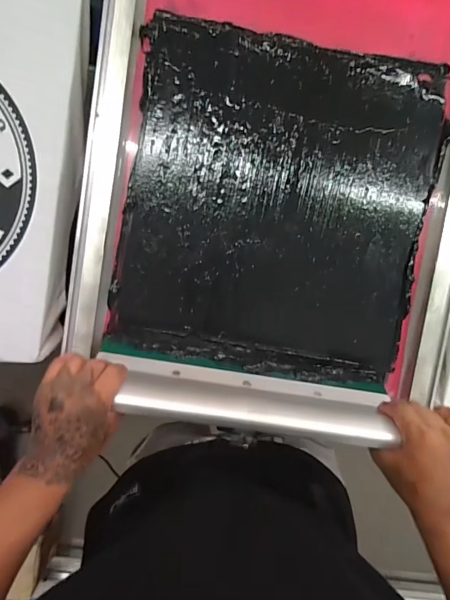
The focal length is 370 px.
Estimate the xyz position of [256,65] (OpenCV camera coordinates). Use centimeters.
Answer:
(4.2, -31.6, 49.2)

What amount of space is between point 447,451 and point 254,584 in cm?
27.0

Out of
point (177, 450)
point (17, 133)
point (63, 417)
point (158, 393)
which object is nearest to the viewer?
point (63, 417)

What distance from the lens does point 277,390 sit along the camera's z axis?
48.5 cm

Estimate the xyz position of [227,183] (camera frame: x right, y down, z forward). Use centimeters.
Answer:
(0.4, -16.2, 50.8)

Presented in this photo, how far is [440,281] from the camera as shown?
51.3cm

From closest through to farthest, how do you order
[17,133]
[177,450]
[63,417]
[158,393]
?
[63,417]
[158,393]
[17,133]
[177,450]

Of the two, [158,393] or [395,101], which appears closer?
[158,393]

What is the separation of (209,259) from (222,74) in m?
0.248

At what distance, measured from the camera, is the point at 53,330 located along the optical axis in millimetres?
536

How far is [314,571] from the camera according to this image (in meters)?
0.436

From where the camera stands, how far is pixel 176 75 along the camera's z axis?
0.489 m

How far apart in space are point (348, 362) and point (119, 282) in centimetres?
35.4

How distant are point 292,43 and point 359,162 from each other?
0.183 m

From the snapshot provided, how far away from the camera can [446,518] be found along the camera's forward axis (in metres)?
0.372

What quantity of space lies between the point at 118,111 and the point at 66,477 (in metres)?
0.435

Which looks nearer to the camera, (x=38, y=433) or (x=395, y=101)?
(x=38, y=433)

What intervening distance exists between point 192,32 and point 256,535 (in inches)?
25.80

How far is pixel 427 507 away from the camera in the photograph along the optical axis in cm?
38.4

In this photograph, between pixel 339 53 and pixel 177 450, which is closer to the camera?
pixel 339 53

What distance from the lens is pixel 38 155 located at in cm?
49.3

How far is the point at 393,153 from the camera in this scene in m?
0.518

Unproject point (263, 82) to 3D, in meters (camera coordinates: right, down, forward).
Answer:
(0.053, -0.295, 0.496)
